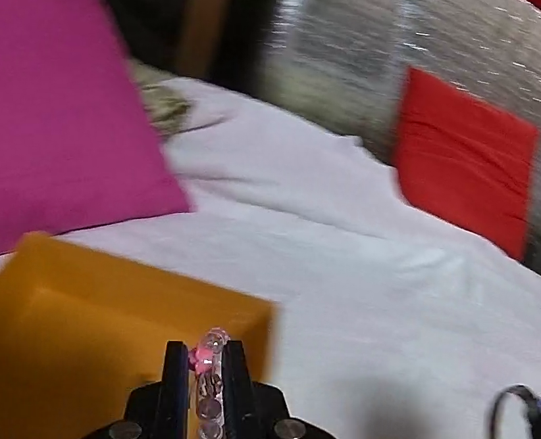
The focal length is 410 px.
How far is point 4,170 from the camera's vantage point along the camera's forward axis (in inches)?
11.88

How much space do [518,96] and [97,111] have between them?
1.029m

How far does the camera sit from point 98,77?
1.362 feet

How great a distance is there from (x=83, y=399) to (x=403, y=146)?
843mm

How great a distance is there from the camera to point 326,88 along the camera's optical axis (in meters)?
1.039

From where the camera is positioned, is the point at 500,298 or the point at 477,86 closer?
the point at 500,298

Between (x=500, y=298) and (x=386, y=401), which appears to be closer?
(x=386, y=401)

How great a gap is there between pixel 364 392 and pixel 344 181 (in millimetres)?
383

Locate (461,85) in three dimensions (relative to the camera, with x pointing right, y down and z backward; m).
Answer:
(0.516, -0.354, -0.947)

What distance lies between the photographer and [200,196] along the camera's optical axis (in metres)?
0.560

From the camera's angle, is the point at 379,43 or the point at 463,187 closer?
the point at 463,187

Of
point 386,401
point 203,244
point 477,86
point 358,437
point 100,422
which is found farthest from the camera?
point 477,86

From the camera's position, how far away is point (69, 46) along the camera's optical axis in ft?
1.275

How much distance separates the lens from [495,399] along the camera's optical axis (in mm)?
370

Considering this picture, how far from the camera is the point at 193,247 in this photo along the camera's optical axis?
0.437m

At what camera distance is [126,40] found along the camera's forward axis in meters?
0.849

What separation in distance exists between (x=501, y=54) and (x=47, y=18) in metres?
1.023

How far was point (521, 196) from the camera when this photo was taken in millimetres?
885

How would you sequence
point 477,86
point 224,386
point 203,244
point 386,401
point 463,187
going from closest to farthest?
point 224,386 → point 386,401 → point 203,244 → point 463,187 → point 477,86

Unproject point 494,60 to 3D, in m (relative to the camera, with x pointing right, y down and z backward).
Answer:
(0.605, -0.421, -0.891)

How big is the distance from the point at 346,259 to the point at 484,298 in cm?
24.9

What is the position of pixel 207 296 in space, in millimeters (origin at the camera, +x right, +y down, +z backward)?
(-45, 56, -288)

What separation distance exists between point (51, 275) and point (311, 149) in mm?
472
